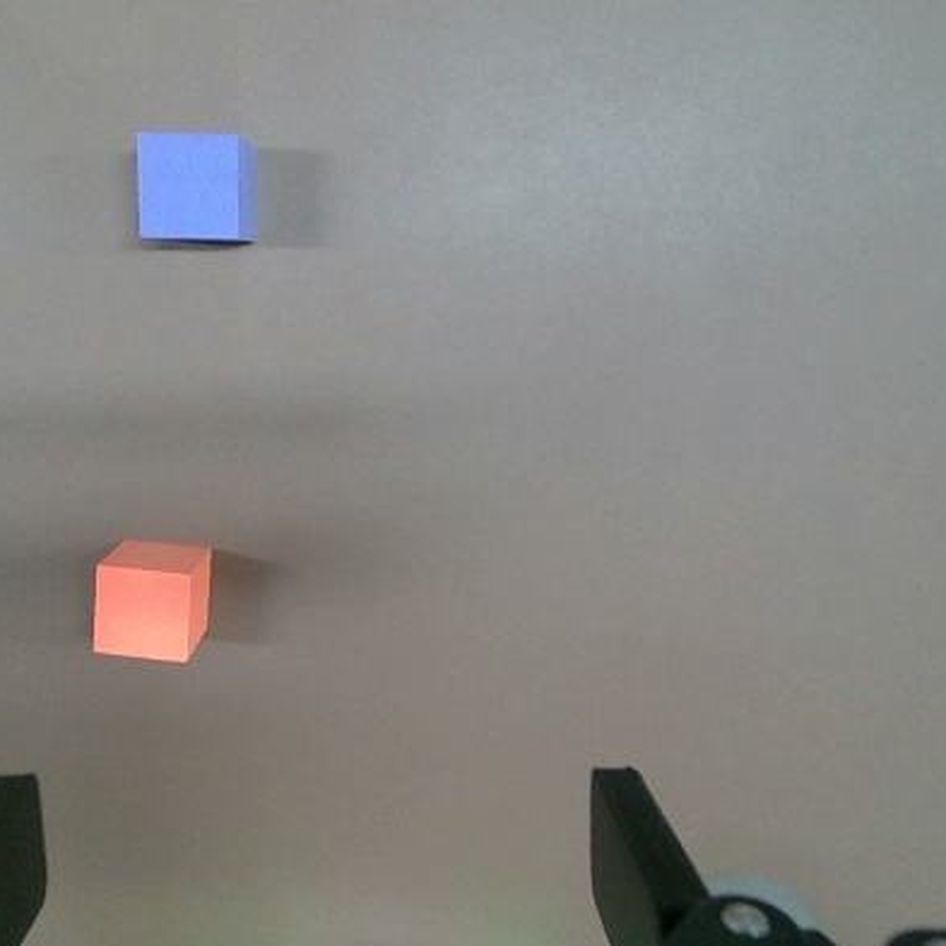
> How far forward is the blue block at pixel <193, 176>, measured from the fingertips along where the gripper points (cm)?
40.5 centimeters
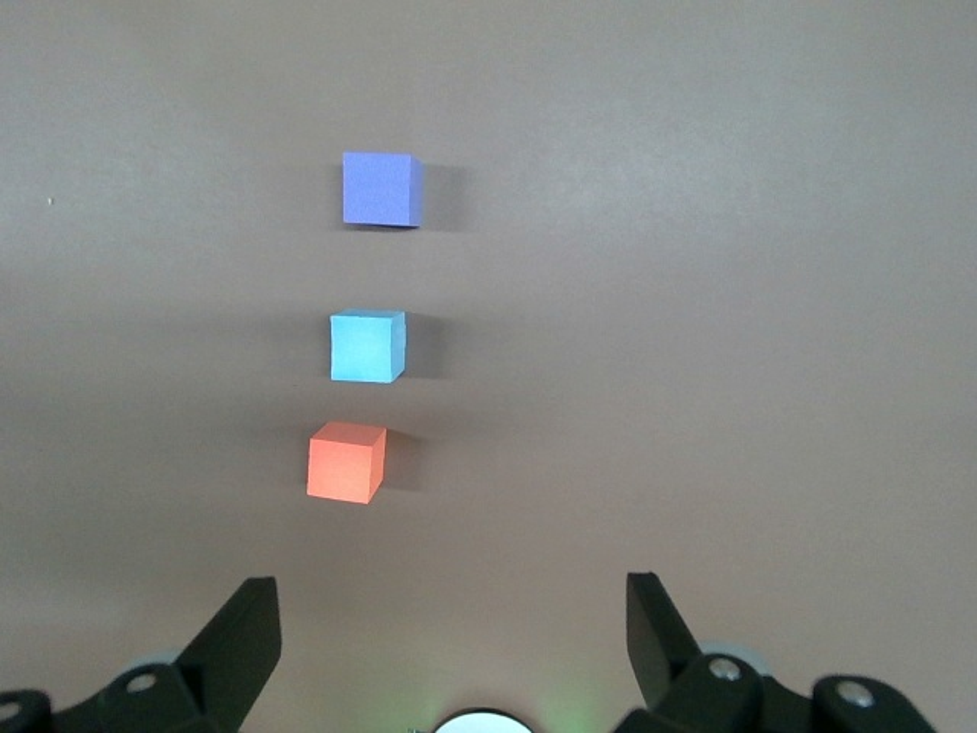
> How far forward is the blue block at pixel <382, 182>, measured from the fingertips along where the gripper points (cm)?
37.5 centimeters
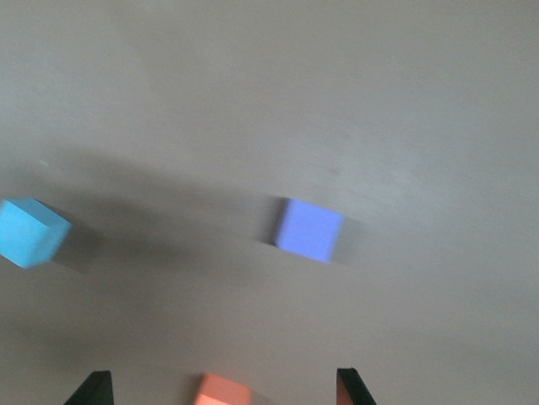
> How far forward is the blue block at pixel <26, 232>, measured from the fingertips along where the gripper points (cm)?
29.4 centimeters
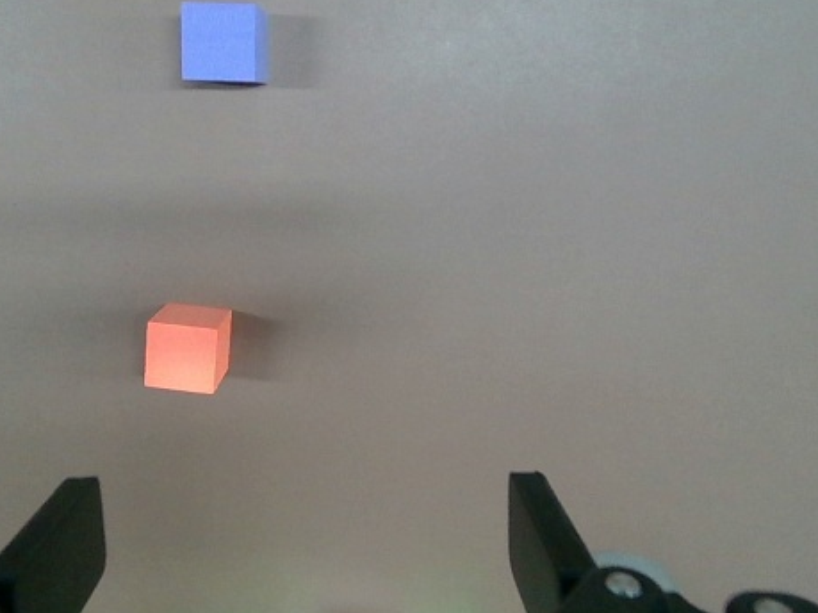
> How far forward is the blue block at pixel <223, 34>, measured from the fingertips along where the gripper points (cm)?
40.5 centimeters
